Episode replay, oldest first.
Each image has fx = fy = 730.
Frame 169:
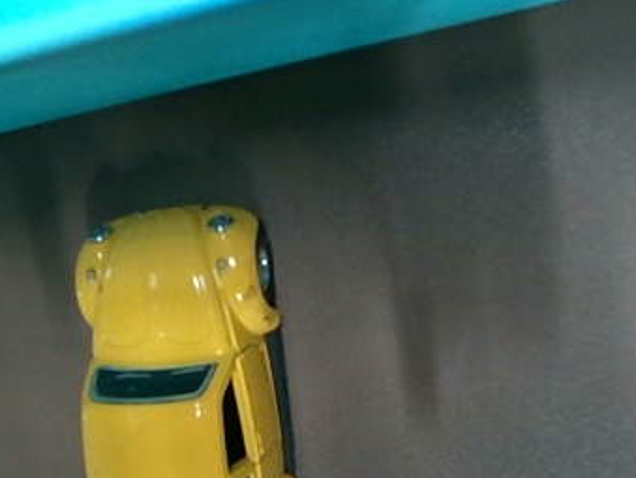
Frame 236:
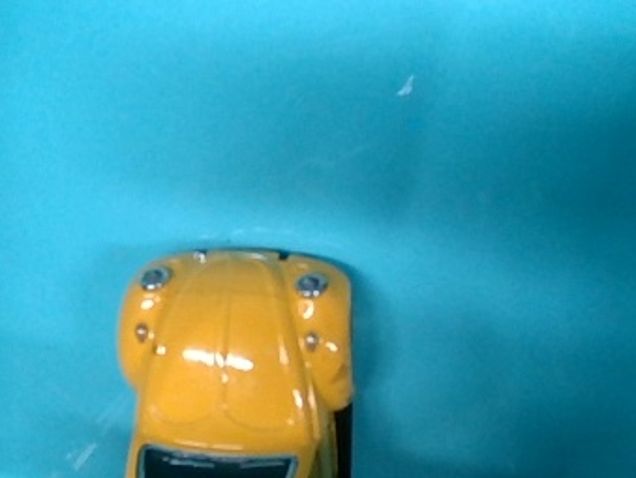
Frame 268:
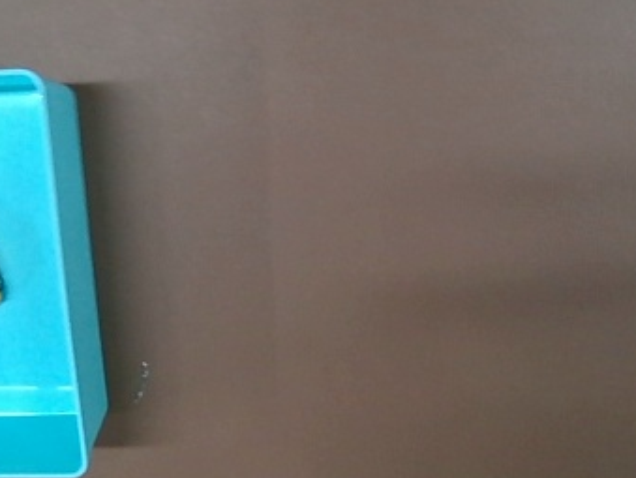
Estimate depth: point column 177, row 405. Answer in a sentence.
The depth of point column 177, row 405 is 66.8 cm.
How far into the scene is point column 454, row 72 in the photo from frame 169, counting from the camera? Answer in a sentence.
Measured from the camera, point column 454, row 72 in the photo from frame 169 is 17.3 cm away.
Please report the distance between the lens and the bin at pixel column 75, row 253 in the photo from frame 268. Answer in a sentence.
From the lens, the bin at pixel column 75, row 253 in the photo from frame 268 is about 59.3 cm away.
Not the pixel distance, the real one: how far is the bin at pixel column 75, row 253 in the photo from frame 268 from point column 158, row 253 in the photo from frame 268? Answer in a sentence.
Measured in 3D, the distance from the bin at pixel column 75, row 253 in the photo from frame 268 to point column 158, row 253 in the photo from frame 268 is 7.5 cm.
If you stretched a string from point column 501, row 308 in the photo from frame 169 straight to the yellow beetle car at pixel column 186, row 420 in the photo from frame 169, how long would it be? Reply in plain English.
Straight-line distance, point column 501, row 308 in the photo from frame 169 to the yellow beetle car at pixel column 186, row 420 in the photo from frame 169: 8.0 cm.
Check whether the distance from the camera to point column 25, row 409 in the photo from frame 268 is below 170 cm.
yes
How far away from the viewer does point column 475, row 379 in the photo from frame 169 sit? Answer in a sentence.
Looking through the camera, point column 475, row 379 in the photo from frame 169 is about 18.1 cm away.
